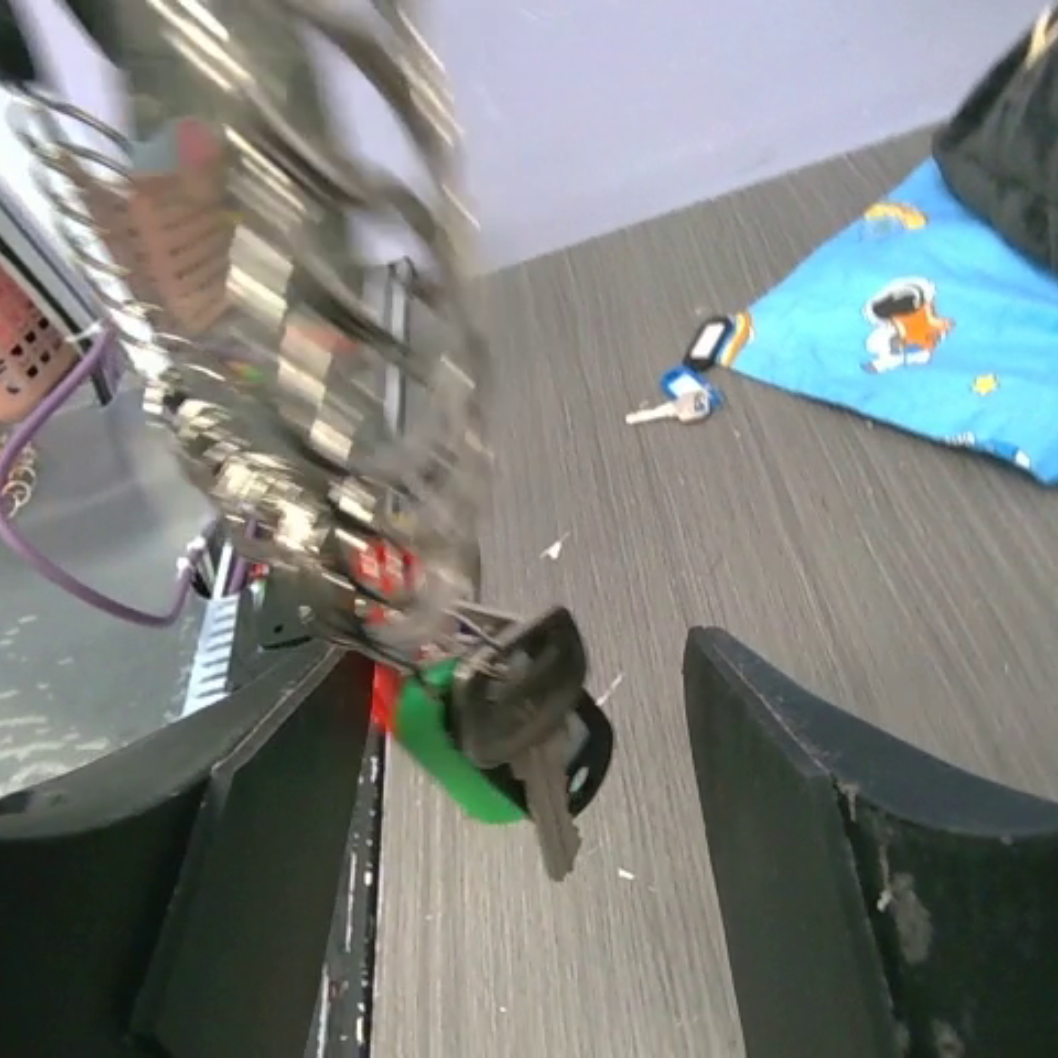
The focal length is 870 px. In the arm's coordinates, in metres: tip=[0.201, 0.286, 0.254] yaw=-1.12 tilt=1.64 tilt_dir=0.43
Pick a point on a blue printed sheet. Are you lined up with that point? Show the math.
Blue printed sheet: at (915, 325)
Where the gripper would land, going straight down: (709, 1025)
Gap right in the image ≈ 0.173 m
Gap up in the image ≈ 0.350 m
Image right, in the arm's axes = (cos(yaw), sin(yaw)) = (cos(-1.12), sin(-1.12)) = (0.436, -0.900)
Image up, in the arm's axes = (-sin(yaw), cos(yaw)) = (0.900, 0.436)
Move = gap right · image right + gap up · image up = 0.173 · (0.436, -0.900) + 0.350 · (0.900, 0.436) = (0.390, -0.003) m
Target = tip + move = (0.201, 0.286) + (0.390, -0.003) = (0.591, 0.283) m
Distance to move = √(0.390² + (-0.003)²) = 0.390 m
Lined up (within 0.02 m)? 0.390 ≥ 0.02, so no
